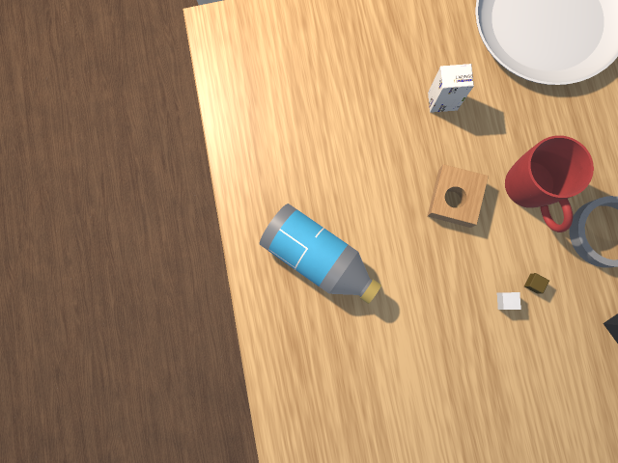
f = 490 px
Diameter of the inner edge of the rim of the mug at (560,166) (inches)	2.8
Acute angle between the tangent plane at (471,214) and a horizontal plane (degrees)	0
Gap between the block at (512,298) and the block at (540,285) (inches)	0.6
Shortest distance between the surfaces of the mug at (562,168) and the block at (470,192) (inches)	1.1
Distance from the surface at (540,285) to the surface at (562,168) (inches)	6.2
